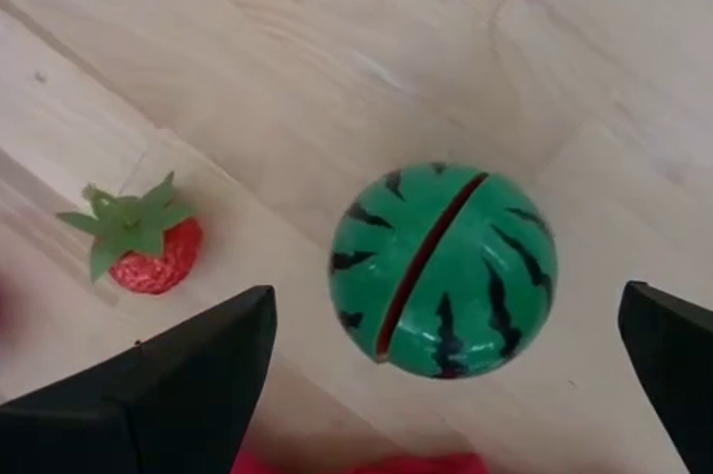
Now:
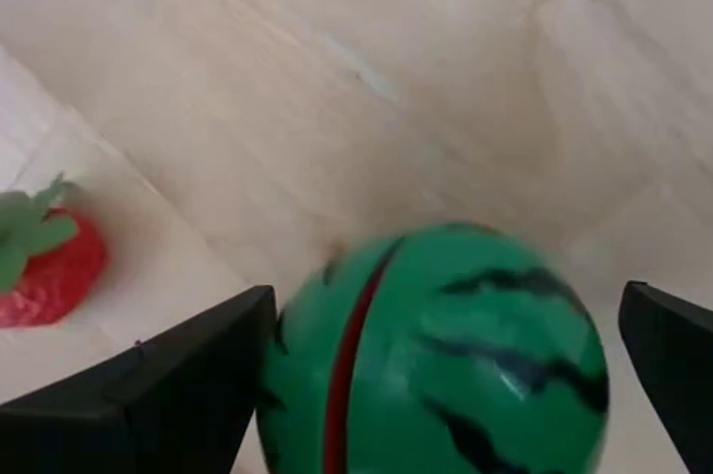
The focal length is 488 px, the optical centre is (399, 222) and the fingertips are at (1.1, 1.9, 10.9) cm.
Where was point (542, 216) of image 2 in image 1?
[517, 156]
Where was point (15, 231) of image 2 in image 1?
[144, 219]
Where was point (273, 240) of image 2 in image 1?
[331, 203]
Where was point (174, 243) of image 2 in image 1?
[253, 219]
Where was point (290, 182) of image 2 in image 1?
[338, 157]
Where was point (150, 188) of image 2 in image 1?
[231, 179]
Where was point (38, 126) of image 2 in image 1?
[138, 144]
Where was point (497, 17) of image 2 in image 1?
[468, 23]
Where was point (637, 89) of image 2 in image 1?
[568, 57]
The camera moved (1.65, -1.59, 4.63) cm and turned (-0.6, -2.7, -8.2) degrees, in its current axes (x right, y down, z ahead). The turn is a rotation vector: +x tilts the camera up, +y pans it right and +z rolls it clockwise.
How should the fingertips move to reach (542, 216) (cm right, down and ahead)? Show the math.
In image 1: (517, 156)
Lens distortion: small
With the camera's turn undone = (517, 156) rotated by (0.6, 2.7, 8.2) degrees = (550, 169)
Disparity in y = 169 - 216 = -47 px
Pixels from centre = 169 - 222 = -53 px
Depth = (focal length * move down - pixels from centre * move ahead) / disparity = (488 * (-1.59) - (-53) * 4.63) / (-47) = (-775.92 - (-245.39)) / (-47) = -530.53 / (-47) = 11.3 cm
Right of the camera = (x - centre x) * depth / focal length = (542 - 399) * 11.3 / 488 = 3.3 cm
Down from the camera = (y - centre y) * depth / focal length = (216 - 222) * 11.3 / 488 = -0.1 cm
Offset = (right, down, depth) - fingertips = (3.3, -0.1, 11.3) - (1.1, 1.9, 10.9) = (2.2, -2.0, 0.4) cm
Between the fingers? maybe
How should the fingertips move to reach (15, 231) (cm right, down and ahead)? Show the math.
In image 1: (144, 219)
Lens distortion: small
With the camera's turn undone = (144, 219) rotated by (0.6, 2.7, 8.2) degrees = (176, 180)
Disparity in x = 176 - 15 = 161 px
Pixels from centre = 176 - 399 = -223 px
Depth = (focal length * move right - pixels from centre * move ahead) / disparity = (488 * 1.65 - (-223) * 4.63) / 161 = (805.2 - (-1032.49)) / 161 = 1837.69 / 161 = 11.4 cm
Right of the camera = (x - centre x) * depth / focal length = (15 - 399) * 11.4 / 488 = -9.0 cm
Down from the camera = (y - centre y) * depth / focal length = (231 - 222) * 11.4 / 488 = 0.2 cm
Offset = (right, down, depth) - fingertips = (-9.0, 0.2, 11.4) - (1.1, 1.9, 10.9) = (-10.1, -1.7, 0.5) cm
Between the fingers? no
